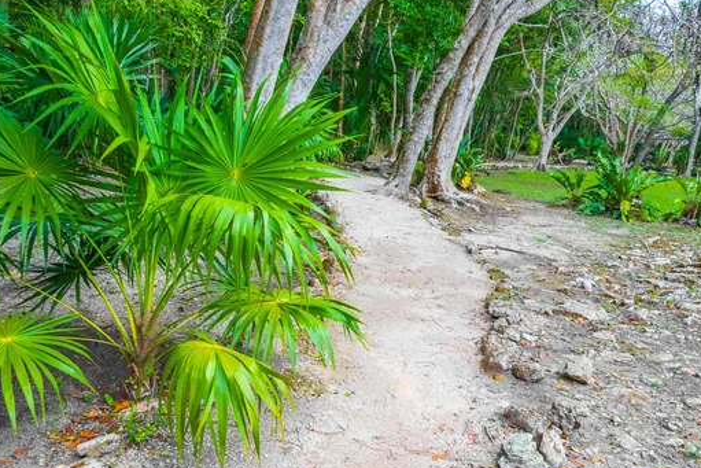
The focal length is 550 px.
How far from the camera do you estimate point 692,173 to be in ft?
89.0

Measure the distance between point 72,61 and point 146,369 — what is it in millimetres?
1519

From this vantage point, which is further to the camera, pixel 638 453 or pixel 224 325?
pixel 224 325

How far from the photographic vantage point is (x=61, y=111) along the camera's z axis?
13.9ft

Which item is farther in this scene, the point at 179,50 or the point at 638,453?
the point at 179,50

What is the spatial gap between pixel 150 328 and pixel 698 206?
1103 cm

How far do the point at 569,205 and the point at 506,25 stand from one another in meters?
4.23

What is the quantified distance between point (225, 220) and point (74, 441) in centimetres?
155

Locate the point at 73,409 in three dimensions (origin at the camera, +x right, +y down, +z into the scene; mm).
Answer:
(-1452, 920, 2871)

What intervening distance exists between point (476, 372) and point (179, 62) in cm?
707

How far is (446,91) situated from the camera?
35.4ft

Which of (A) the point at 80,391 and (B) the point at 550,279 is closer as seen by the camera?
(A) the point at 80,391

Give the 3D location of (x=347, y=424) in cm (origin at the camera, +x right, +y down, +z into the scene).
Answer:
(-2, 102, 295)

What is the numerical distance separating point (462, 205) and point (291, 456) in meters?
8.38

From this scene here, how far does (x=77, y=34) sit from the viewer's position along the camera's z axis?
2432 millimetres

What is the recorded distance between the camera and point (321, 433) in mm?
2850

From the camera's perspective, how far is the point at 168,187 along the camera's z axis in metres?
2.47

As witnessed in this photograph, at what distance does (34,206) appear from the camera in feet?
7.32

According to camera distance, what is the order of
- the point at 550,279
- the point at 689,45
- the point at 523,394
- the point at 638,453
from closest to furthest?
the point at 638,453 < the point at 523,394 < the point at 550,279 < the point at 689,45

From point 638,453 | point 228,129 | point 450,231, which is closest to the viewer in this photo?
point 228,129

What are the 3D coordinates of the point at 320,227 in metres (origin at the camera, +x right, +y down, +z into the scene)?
(-0.13, -0.03, 2.30)

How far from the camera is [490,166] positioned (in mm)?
22356

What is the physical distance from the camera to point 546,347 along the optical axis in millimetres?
4162
